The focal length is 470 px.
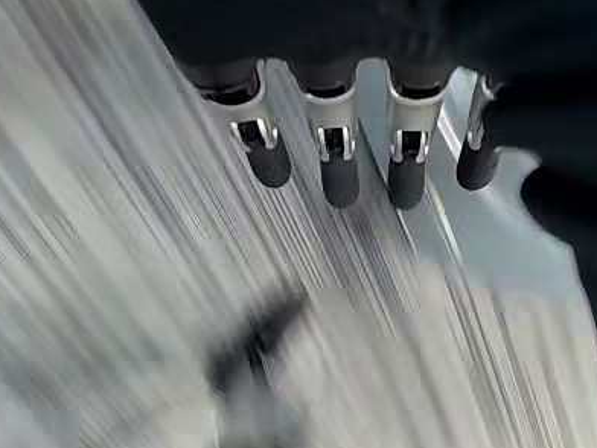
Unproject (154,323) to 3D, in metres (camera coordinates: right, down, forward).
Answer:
(-0.181, 0.130, 0.647)

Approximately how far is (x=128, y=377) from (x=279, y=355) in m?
0.20

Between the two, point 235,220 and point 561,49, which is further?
point 235,220

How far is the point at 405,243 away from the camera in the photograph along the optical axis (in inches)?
30.13

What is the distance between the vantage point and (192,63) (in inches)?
4.85

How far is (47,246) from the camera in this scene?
1.947 ft

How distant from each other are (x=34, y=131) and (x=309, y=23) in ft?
1.80

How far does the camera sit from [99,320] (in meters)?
0.62

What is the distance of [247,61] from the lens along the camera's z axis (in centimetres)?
13.5

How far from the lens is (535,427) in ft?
3.21

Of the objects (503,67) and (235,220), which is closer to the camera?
(503,67)

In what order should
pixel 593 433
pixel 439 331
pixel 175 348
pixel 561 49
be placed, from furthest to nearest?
1. pixel 593 433
2. pixel 439 331
3. pixel 175 348
4. pixel 561 49

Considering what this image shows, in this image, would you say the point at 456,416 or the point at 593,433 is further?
the point at 593,433

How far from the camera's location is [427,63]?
10.6 cm

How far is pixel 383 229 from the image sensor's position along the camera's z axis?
746 millimetres

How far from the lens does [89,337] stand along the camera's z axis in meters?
0.62

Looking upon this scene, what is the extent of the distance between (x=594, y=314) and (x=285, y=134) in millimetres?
613

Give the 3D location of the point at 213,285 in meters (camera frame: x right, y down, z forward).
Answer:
(-0.110, 0.084, 0.664)

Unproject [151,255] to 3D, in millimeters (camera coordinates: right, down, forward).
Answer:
(-178, 41, 632)

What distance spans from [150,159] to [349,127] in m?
0.45

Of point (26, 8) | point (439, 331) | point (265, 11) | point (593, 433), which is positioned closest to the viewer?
point (265, 11)

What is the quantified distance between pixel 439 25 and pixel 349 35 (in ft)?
0.08

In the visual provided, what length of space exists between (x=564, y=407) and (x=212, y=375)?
0.85 metres
